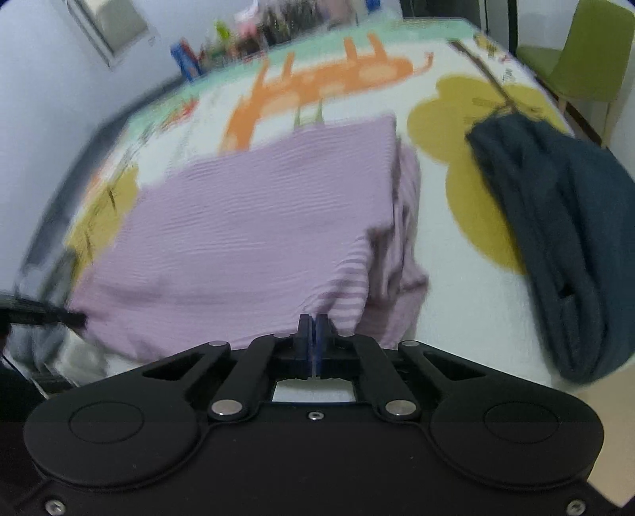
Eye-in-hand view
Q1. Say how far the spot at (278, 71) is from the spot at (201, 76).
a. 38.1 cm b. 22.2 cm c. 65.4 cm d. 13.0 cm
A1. a

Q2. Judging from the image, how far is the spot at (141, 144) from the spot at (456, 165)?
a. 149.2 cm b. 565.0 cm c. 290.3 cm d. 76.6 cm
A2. d

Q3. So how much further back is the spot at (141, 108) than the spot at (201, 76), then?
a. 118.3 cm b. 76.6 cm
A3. b

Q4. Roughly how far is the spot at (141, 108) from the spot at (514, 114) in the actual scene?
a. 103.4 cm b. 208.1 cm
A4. b

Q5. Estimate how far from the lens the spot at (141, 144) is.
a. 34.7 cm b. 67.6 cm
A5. b

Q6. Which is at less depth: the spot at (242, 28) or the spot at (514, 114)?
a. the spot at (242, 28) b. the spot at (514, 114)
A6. b

